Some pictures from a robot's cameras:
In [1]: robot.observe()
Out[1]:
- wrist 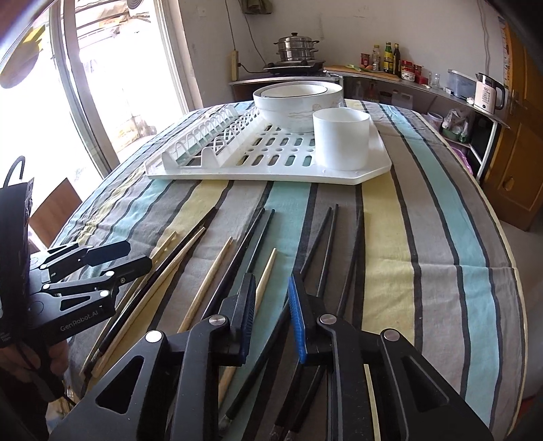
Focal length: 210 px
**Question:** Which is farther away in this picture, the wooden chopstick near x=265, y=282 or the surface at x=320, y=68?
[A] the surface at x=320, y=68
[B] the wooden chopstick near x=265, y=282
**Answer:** A

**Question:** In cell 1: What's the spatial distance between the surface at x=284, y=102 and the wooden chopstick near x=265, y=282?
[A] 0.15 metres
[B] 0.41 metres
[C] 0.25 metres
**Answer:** C

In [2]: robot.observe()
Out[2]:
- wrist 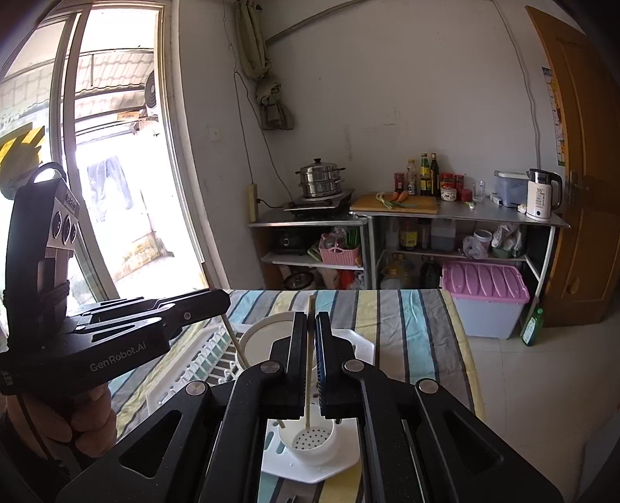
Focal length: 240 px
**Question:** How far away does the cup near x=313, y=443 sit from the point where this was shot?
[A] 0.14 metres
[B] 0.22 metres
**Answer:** B

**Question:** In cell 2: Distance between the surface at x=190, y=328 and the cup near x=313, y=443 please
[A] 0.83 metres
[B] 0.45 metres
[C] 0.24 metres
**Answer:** B

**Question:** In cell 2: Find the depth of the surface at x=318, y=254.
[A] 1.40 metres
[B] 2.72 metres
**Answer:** A

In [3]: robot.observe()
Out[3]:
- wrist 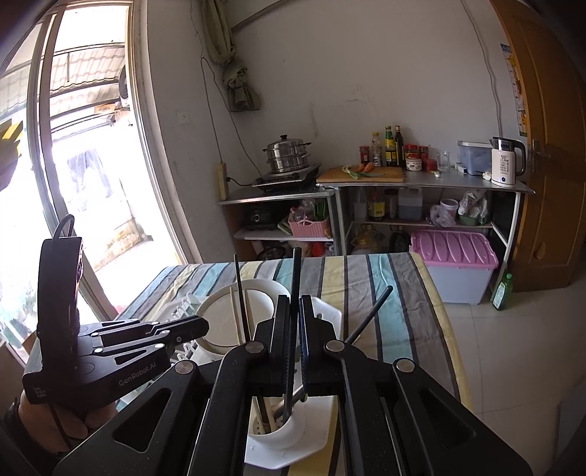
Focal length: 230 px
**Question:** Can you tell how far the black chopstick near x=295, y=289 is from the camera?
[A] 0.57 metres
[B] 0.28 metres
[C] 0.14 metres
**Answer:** C

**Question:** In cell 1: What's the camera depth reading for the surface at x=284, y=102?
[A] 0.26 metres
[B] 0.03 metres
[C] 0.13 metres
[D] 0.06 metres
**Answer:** A

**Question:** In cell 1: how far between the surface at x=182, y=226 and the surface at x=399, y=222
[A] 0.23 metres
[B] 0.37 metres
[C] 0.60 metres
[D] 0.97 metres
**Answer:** A

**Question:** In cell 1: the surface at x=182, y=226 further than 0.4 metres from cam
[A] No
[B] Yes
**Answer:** A

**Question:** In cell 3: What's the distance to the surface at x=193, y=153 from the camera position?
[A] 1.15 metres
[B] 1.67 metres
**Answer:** A

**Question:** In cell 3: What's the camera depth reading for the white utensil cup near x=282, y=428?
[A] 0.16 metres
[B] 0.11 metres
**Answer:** A

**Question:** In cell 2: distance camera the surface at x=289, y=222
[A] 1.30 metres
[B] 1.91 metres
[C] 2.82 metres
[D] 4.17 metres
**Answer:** A

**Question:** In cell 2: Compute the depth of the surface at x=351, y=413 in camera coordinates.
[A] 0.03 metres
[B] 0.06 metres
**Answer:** B

